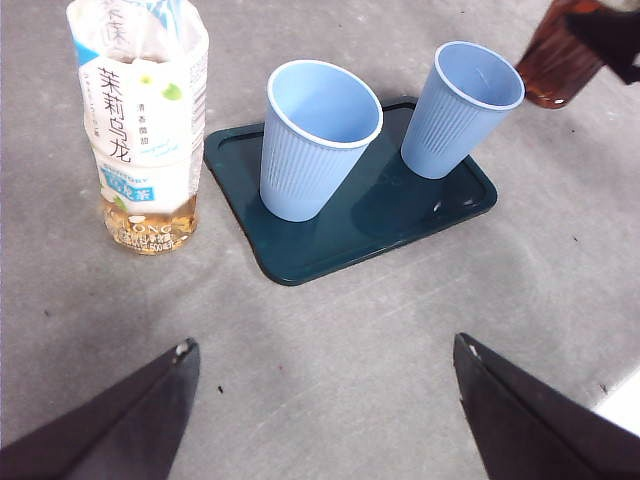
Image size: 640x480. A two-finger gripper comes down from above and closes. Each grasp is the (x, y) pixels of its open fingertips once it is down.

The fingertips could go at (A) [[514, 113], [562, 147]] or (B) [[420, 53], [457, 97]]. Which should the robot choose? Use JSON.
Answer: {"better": "B", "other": "misses"}

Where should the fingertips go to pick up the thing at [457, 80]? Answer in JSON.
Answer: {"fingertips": [[416, 92], [507, 120]]}

